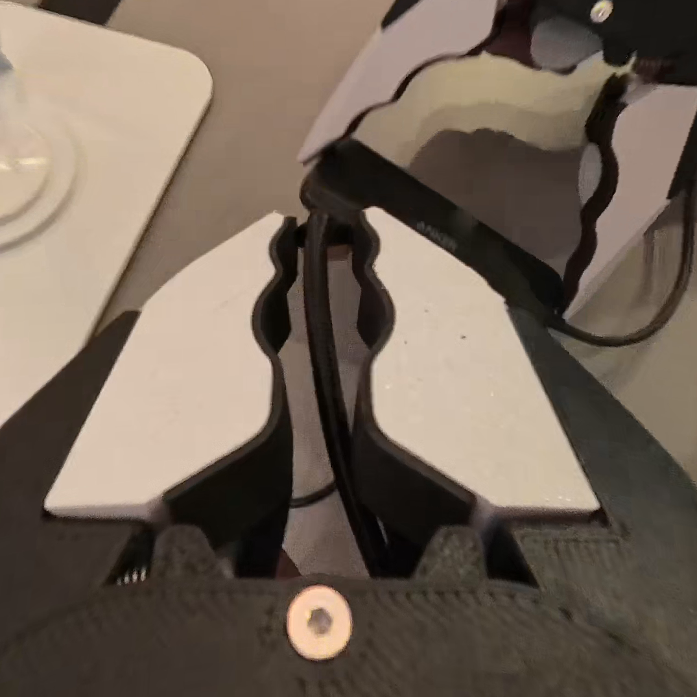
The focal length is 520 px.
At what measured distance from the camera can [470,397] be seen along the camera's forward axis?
0.08 metres

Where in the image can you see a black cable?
(334, 379)

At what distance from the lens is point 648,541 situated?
6.6cm

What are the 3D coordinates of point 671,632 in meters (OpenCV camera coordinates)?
(0.032, 0.027, 0.059)

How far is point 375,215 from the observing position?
11.8 centimetres

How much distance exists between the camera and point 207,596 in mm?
55

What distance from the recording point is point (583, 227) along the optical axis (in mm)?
213

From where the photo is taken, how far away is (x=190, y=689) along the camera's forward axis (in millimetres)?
50

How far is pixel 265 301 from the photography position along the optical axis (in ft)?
0.31

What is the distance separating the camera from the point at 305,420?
24.4 centimetres

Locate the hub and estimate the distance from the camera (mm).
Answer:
[495, 244], 227 mm
